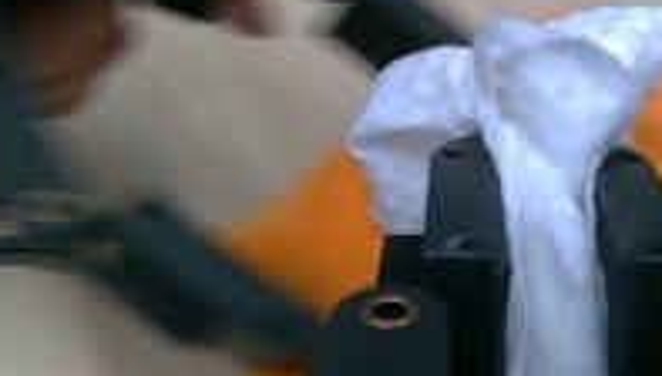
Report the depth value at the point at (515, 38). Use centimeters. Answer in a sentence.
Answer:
The distance between the lens and the point at (515, 38) is 10.4 cm.
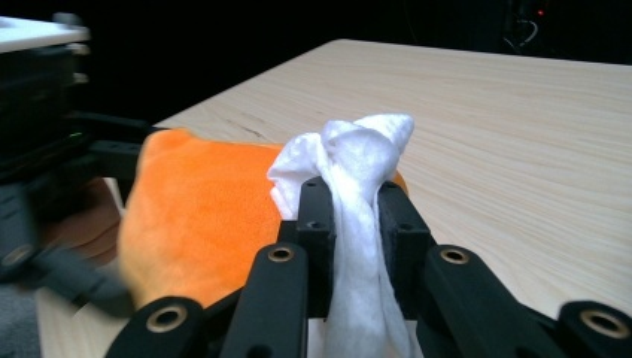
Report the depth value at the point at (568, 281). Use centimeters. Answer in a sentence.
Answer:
The distance between the lens and the point at (568, 281) is 19.0 cm.
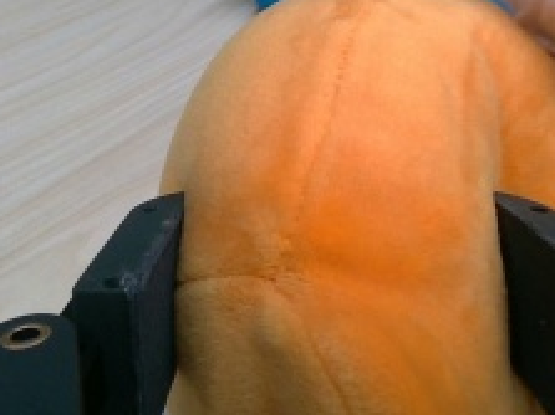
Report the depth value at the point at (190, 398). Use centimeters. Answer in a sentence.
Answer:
The distance between the lens and the point at (190, 398) is 8.5 cm.
